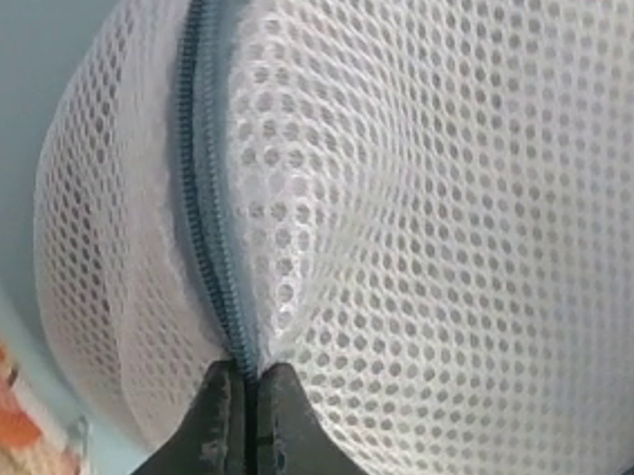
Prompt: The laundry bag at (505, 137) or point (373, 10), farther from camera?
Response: The laundry bag at (505, 137)

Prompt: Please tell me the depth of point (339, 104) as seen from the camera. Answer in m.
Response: 0.151 m

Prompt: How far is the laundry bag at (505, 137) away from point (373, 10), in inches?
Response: 1.7 in

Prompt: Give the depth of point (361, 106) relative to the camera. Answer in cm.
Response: 15.5 cm

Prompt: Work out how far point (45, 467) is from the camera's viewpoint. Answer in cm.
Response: 22.7 cm

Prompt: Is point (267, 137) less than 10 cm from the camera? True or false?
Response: False

